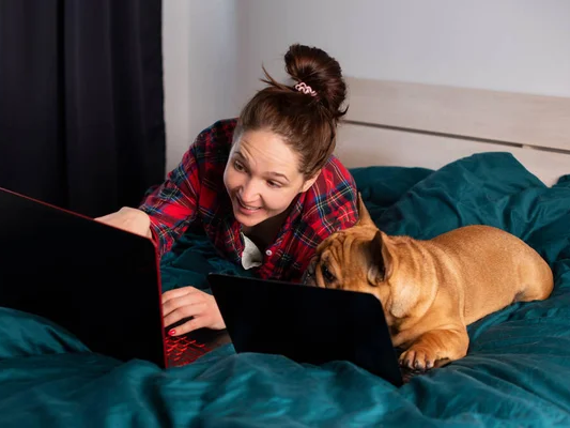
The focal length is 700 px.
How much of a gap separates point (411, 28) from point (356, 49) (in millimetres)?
270

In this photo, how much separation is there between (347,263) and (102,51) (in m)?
2.11

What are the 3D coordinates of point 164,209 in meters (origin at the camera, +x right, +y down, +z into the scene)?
(-0.34, -0.01, 1.98)

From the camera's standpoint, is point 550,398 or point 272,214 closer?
point 550,398

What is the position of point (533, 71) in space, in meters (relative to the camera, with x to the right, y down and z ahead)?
(0.96, -0.55, 2.70)

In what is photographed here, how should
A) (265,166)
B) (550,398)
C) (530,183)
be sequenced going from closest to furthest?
(550,398)
(265,166)
(530,183)

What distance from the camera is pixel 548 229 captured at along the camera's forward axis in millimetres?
2244

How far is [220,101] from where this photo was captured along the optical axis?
146 inches

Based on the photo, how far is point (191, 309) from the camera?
1.54 metres

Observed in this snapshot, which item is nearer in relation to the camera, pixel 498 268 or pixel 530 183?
pixel 498 268

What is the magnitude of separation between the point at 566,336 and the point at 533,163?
1.24 meters

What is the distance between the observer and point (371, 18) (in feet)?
10.0

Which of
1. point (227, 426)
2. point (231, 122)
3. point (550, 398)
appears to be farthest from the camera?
point (231, 122)

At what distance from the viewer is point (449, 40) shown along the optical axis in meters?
2.87

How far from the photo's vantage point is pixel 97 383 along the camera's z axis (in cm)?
114

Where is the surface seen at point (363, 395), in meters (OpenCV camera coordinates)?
(0.13, 0.30, 1.17)

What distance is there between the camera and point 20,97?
2.98 meters

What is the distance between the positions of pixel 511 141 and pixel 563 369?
1525 millimetres

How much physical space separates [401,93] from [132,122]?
4.39ft

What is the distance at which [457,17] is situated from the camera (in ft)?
9.31

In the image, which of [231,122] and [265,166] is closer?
[265,166]

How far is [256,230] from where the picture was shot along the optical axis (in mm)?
2071

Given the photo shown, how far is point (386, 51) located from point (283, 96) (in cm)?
142
